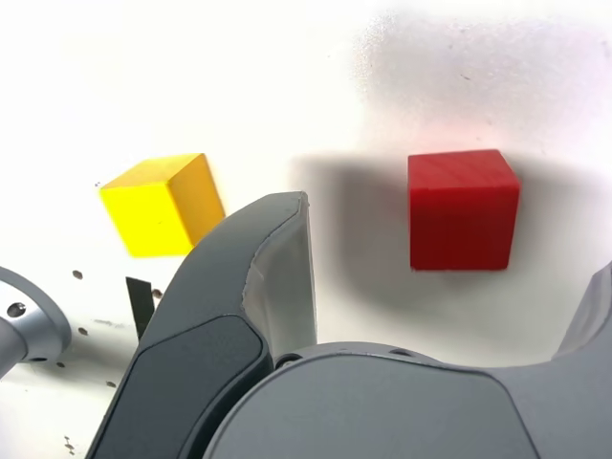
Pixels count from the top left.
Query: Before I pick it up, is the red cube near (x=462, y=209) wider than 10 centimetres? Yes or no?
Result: No.
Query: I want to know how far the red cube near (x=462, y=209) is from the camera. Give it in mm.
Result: 144
